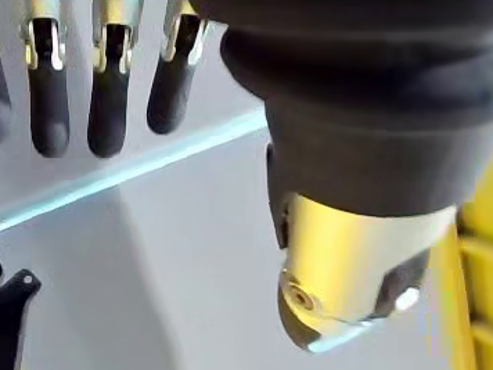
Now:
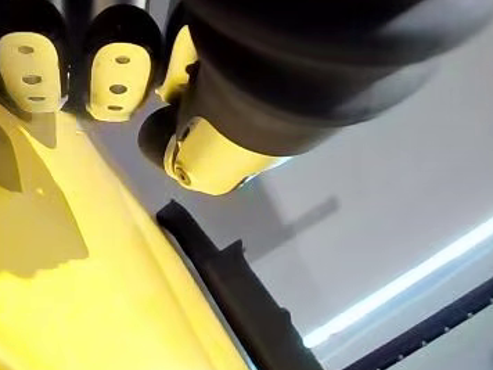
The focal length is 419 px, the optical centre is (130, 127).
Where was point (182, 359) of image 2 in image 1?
out of view
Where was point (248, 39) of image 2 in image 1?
on the gripper
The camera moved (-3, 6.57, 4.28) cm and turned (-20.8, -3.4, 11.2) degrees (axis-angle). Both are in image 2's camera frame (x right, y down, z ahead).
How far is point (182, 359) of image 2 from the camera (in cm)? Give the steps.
Same point in image 1: out of view, so can't triangulate
Depth ≈ 14.2 cm
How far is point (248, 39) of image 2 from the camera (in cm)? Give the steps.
Same point in image 1: it moves with the camera, so can't triangulate
Depth ≈ 6.8 cm
